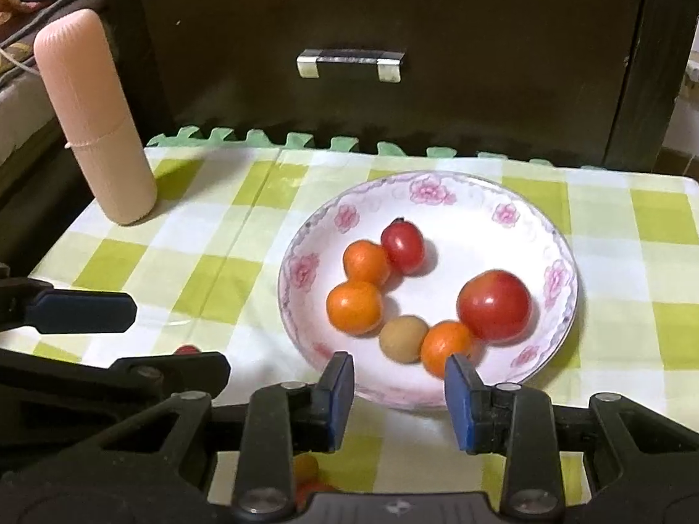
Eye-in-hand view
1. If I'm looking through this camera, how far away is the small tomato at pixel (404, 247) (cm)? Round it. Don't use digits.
thirty centimetres
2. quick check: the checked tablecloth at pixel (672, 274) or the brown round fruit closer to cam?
the brown round fruit
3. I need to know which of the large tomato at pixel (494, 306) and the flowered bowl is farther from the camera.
the flowered bowl
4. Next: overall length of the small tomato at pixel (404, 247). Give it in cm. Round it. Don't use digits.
four centimetres
